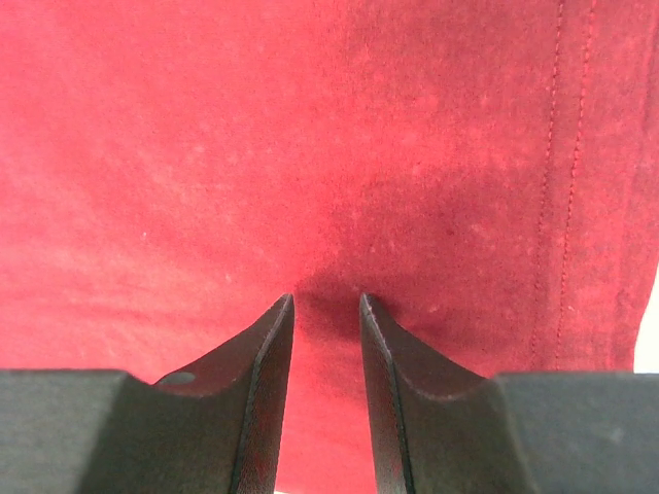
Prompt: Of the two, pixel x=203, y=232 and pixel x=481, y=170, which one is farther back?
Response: It would be pixel x=203, y=232.

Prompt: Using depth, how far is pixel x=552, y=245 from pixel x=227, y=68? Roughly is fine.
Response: It's about 5 inches.

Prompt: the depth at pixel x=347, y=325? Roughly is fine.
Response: 6 inches or so.

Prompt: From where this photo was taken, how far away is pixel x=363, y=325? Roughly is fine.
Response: Maybe 5 inches.

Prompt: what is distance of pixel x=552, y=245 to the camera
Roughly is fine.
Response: Roughly 5 inches from the viewpoint.

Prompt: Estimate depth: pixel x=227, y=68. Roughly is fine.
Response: Looks like 5 inches.

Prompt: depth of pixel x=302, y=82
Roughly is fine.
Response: Estimated at 5 inches.

